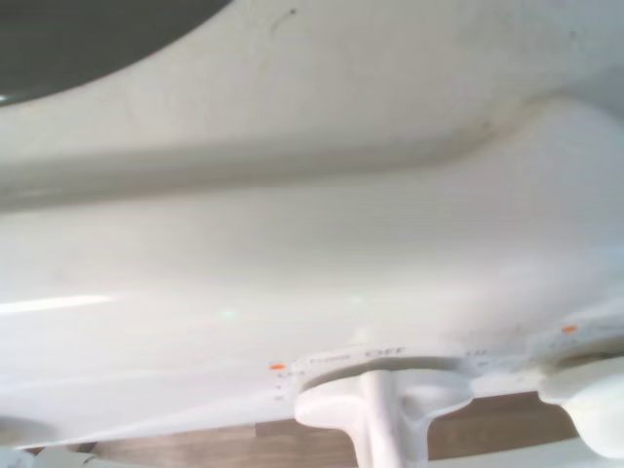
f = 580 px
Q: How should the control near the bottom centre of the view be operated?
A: Grip firmly and turn gently.
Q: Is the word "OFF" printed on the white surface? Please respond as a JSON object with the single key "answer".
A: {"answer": "yes"}
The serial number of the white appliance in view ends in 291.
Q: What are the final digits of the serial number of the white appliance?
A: The serial number of the white appliance ends in 291.
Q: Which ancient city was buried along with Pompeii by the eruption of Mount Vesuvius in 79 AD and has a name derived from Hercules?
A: Herculaneum
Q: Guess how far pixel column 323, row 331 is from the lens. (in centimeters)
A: The distance from the camera to pixel column 323, row 331 is 12.3 cm.
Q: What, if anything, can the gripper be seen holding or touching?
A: The gripper cannot be seen clearly holding or touching anything.
